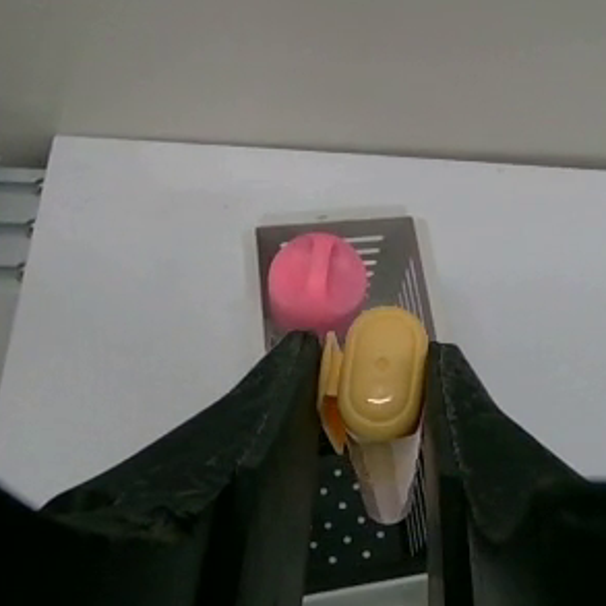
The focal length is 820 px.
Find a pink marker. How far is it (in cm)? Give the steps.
Pixel: (317, 276)
Edge pixels: (266, 276), (367, 291)
Apparent size = √((367 − 266)² + (291 − 276)²) = 102 px
Physical size ≈ 4.2 cm
Depth = focal length × physical size ÷ apparent size = 820 × 4.2 ÷ 102 = 33.8 cm
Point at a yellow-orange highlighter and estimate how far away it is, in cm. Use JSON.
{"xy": [383, 371], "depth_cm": 13.2}
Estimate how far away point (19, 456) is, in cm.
40.8
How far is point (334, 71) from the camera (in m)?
0.462
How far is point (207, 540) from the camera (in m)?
0.071
